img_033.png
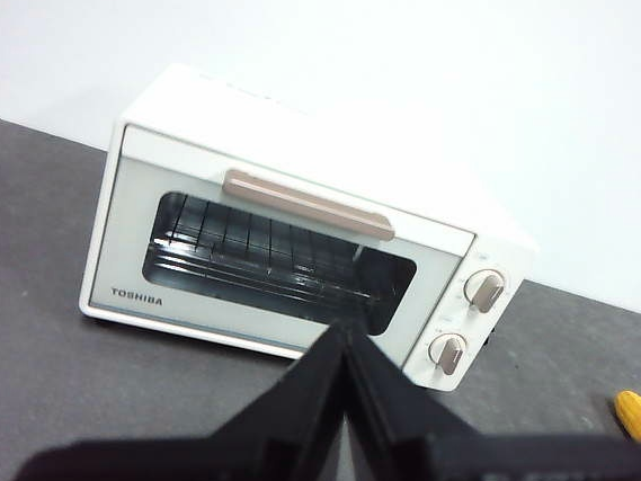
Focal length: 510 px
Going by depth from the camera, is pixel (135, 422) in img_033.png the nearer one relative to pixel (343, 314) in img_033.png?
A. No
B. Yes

B. Yes

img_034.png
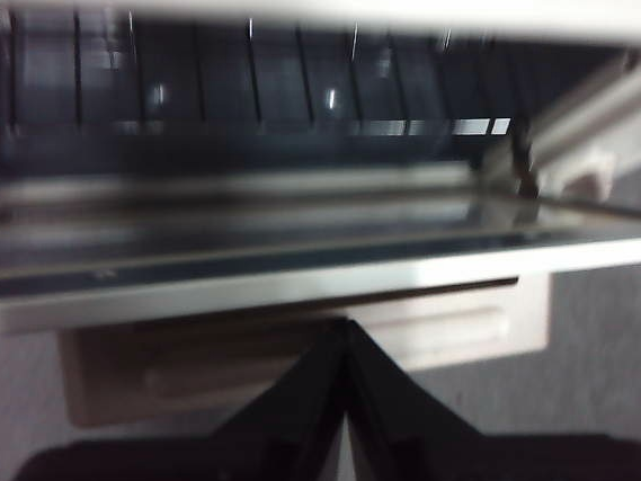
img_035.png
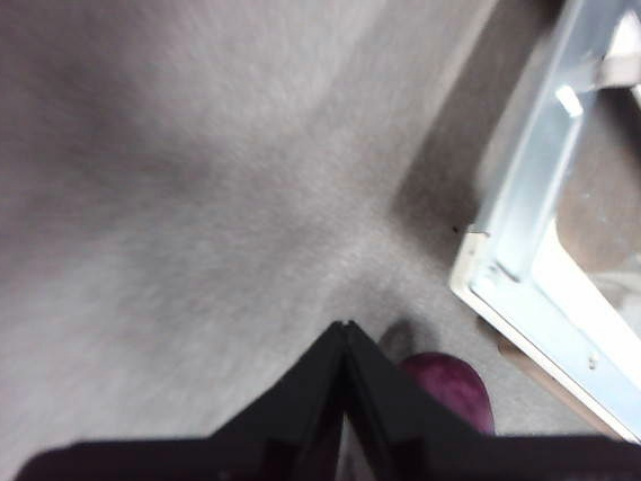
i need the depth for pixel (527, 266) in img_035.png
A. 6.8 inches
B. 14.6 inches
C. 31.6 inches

A. 6.8 inches

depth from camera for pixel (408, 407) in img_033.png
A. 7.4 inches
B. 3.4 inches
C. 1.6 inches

B. 3.4 inches

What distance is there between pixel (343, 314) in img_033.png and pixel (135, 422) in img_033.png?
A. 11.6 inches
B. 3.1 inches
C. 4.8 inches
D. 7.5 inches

D. 7.5 inches

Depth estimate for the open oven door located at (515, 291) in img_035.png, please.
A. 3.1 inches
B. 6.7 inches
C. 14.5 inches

B. 6.7 inches

